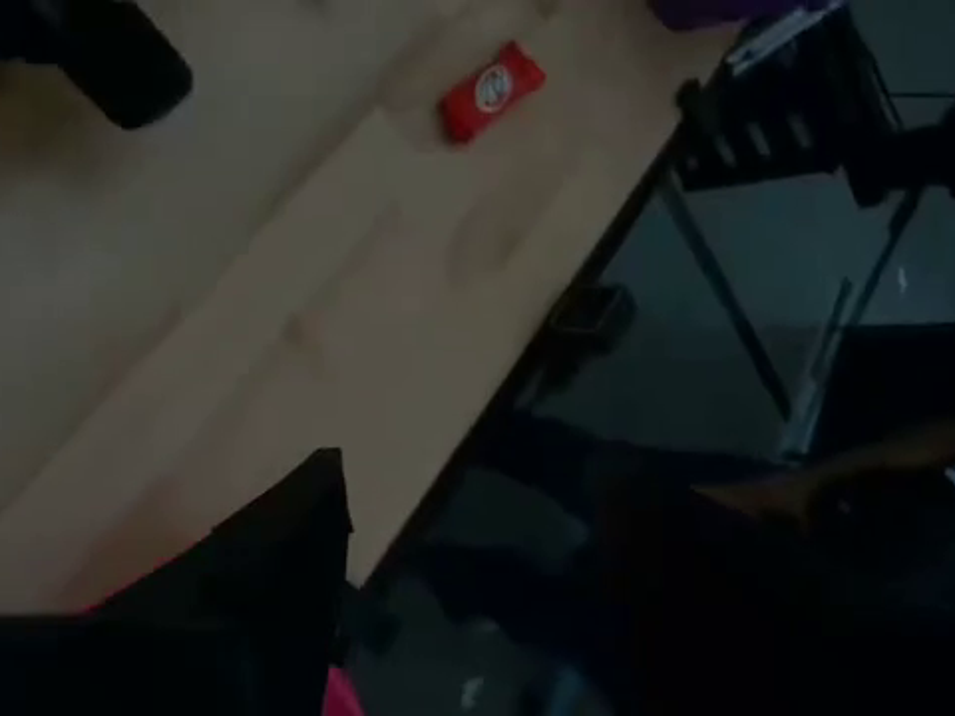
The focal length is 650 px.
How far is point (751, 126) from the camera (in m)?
0.740
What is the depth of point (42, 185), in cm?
30.1
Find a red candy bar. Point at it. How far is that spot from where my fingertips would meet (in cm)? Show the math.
Where the fingertips would meet: at (471, 476), depth ≈ 11.0 cm
Red candy bar: at (508, 80), depth ≈ 43.6 cm
Forward = object depth - fingertip depth = 43.6 - 11.0 = 32.6 cm
Right of the fingertips ≈ 5.5 cm
Down from the fingertips ≈ -21.2 cm
Distance = √(forward² + right² + down²) = √(32.6² + 5.5² + (-21.2)²) = 39.3 cm
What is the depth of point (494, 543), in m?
0.475
